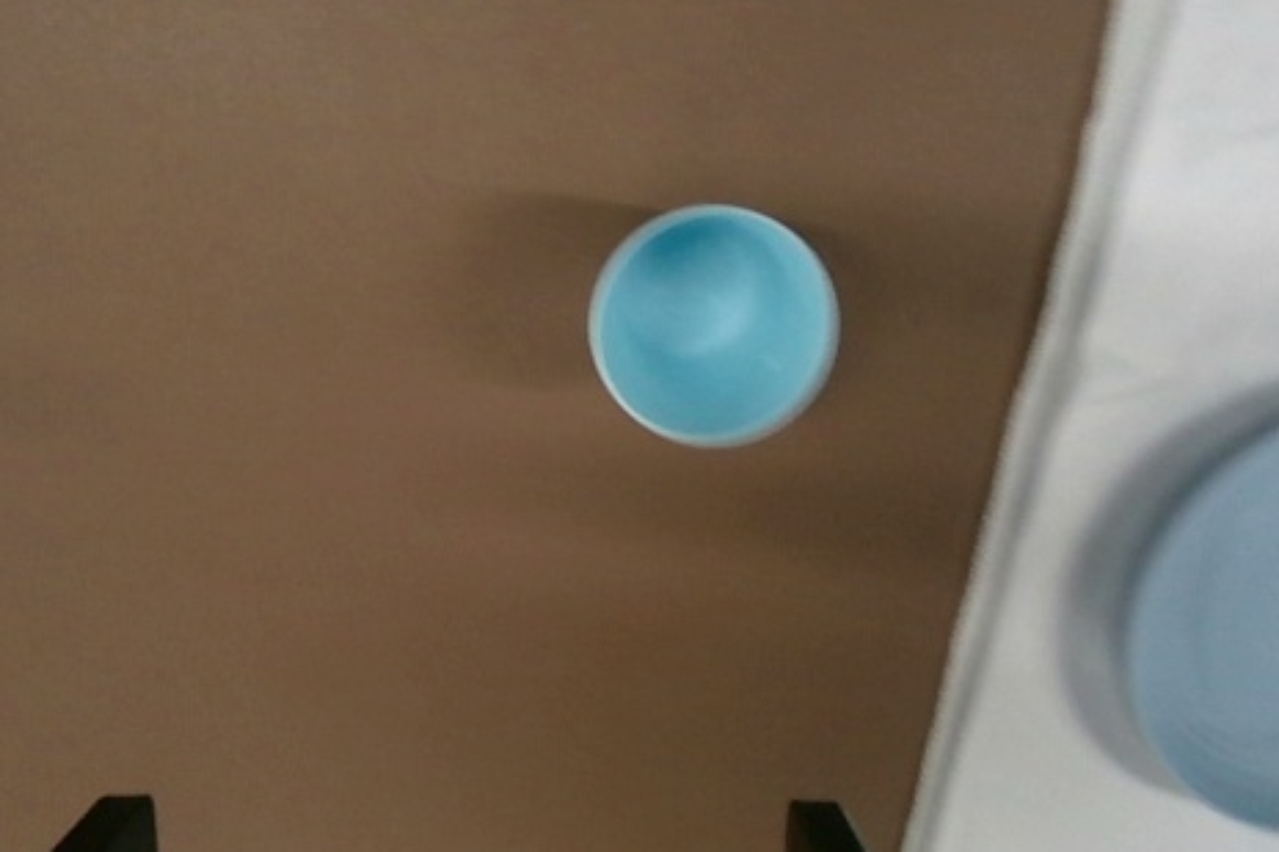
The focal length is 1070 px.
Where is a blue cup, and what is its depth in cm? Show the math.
Location: (715, 321)
Edge pixels: (591, 325), (839, 325)
Apparent span = 839 - 591 = 248 px
True span ≈ 8.7 cm
Depth = focal length * true span / apparent span = 1070 * 8.7 / 248 = 37.5 cm
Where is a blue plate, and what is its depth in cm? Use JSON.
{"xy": [1266, 638], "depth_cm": 44.2}
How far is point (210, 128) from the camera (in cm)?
40.5
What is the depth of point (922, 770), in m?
0.475
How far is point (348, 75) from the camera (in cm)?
39.8
